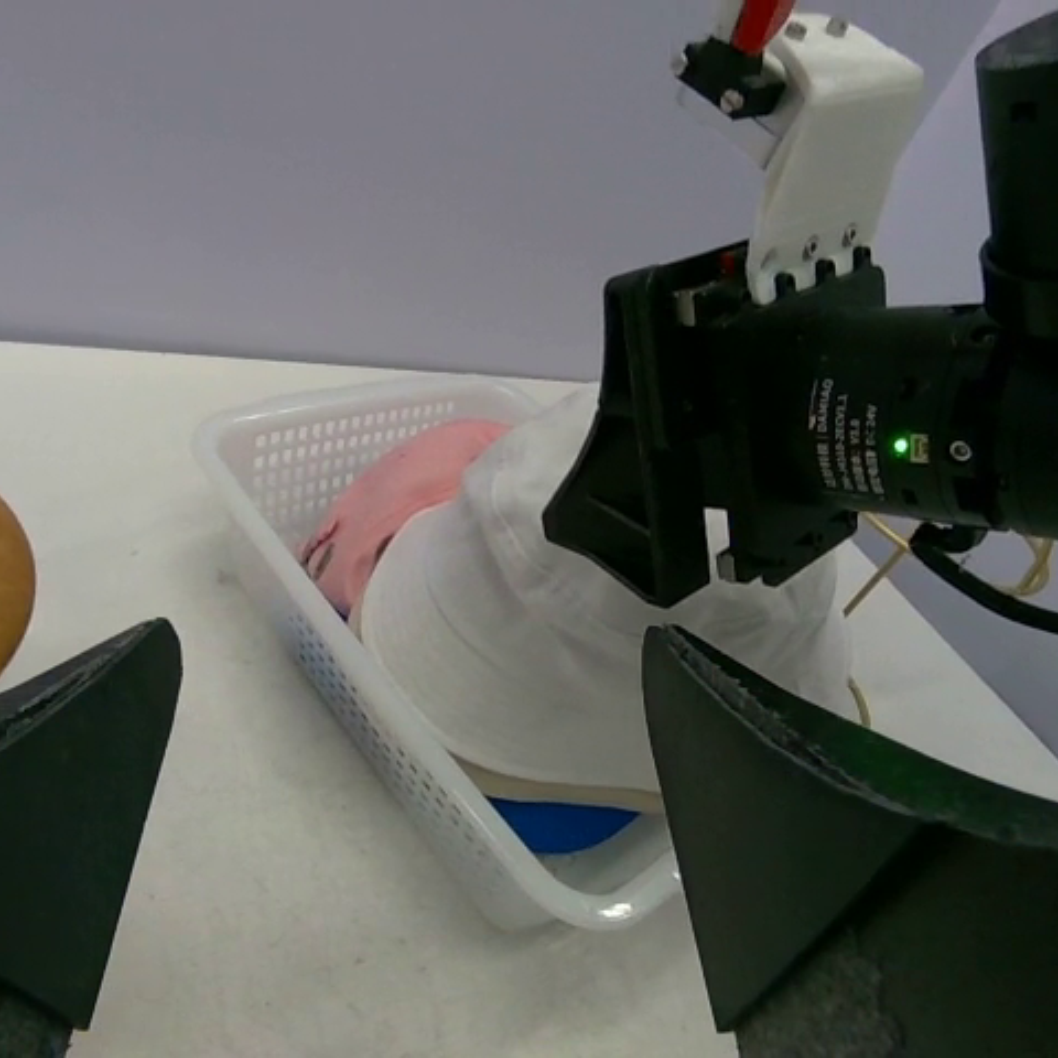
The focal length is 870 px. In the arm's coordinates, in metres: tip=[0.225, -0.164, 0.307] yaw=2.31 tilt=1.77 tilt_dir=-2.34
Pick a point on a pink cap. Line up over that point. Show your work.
Pink cap: pixel (415, 474)
Where the gripper would land: below the image
Error right in the image ≈ 0.044 m
Error up in the image ≈ 0.313 m
Image right, in the arm's axes = (cos(yaw), sin(yaw)) = (cos(2.31), sin(2.31)) = (-0.674, 0.739)
Image up, in the arm's axes = (-sin(yaw), cos(yaw)) = (-0.739, -0.674)
Move = error right · image right + error up · image up = 0.044 · (-0.674, 0.739) + 0.313 · (-0.739, -0.674) = (-0.261, -0.178) m
Target = tip + move = (0.225, -0.164) + (-0.261, -0.178) = (-0.036, -0.342) m
Length of the move = √((-0.261)² + (-0.178)²) = 0.316 m
Lined up to begin with (within 0.02 m)? 0.316 ≥ 0.02, so no
